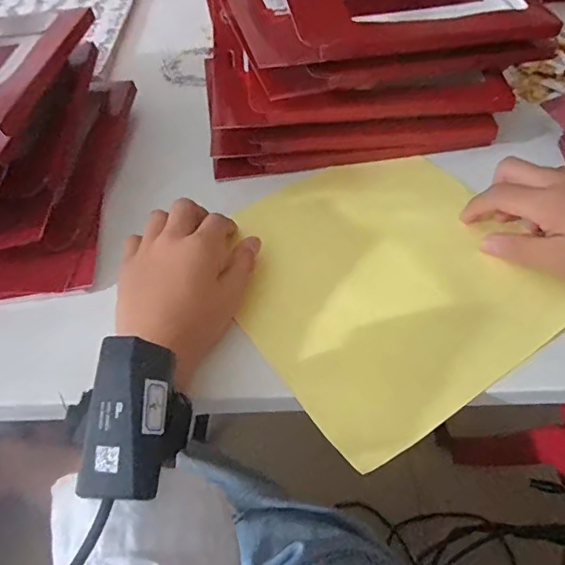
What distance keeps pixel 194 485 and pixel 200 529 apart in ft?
0.073

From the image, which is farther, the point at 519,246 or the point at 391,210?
the point at 391,210

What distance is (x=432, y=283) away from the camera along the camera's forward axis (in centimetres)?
33.6

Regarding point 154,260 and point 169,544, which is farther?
point 154,260

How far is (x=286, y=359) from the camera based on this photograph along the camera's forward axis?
30.8cm

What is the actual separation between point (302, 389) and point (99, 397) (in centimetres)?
11.9

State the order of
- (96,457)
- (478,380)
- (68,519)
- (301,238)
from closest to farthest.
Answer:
(96,457) < (68,519) < (478,380) < (301,238)

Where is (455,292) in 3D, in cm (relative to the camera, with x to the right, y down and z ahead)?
(11.6, 0.8, 32.7)

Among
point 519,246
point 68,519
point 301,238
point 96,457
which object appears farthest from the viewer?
point 301,238

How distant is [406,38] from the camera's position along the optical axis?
37.3 centimetres

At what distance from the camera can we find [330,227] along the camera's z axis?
1.243 feet

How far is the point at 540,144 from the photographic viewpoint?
1.408 ft

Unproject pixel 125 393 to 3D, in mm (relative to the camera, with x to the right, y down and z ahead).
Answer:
(-68, 50, 217)

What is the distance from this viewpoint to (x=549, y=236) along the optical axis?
0.311 m

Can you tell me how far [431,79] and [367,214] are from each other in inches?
4.43

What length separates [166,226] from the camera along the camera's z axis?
1.058 ft

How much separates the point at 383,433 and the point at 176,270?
0.505 feet

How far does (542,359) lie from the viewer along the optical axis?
350mm

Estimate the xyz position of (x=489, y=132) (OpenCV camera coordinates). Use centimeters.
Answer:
(17.3, -12.3, 41.3)

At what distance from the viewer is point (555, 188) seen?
12.34 inches

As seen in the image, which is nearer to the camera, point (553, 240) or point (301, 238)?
point (553, 240)

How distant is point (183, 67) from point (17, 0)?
11.18 inches

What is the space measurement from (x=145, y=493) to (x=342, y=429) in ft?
0.361
